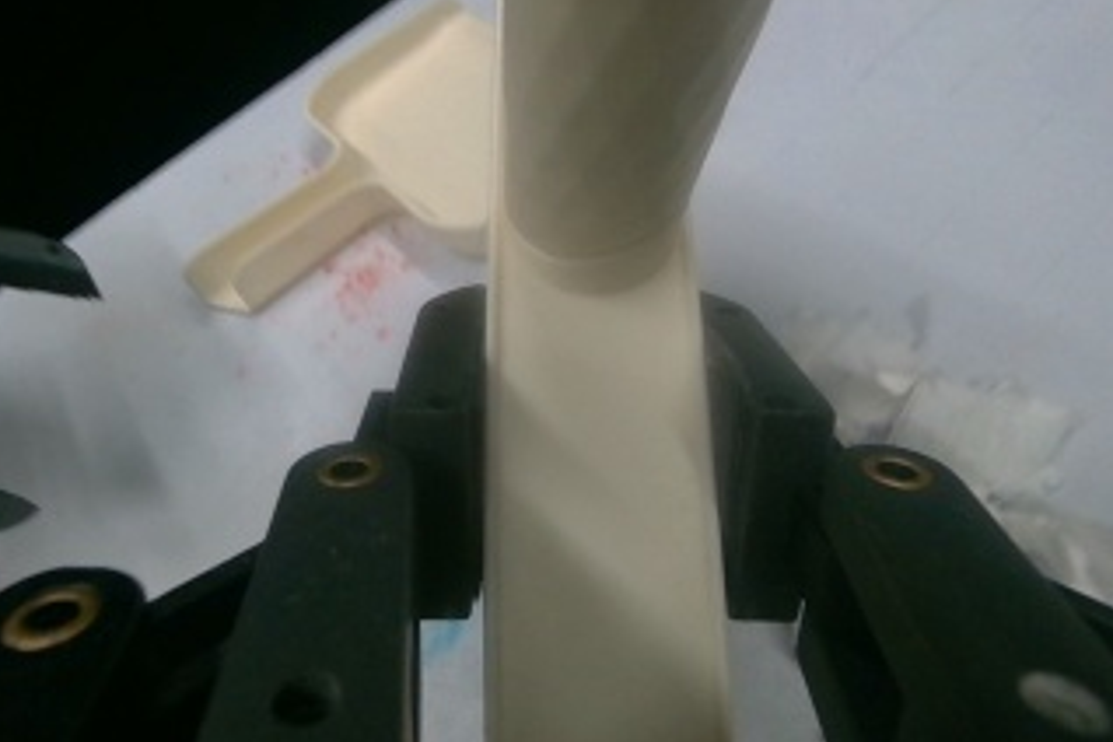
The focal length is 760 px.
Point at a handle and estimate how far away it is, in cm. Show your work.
Location: (292, 232)
Edge pixels: (203, 300), (369, 178)
Span in pixels = √((369 − 203)² + (300 − 178)²) = 206 px
Actual span ≈ 8.4 cm
Depth = focal length × actual span / span in pixels = 760 × 8.4 / 206 = 31.0 cm
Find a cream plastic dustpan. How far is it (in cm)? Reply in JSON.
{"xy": [400, 106], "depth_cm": 36.3}
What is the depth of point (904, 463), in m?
0.073
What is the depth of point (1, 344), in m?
0.356
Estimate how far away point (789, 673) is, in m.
0.161
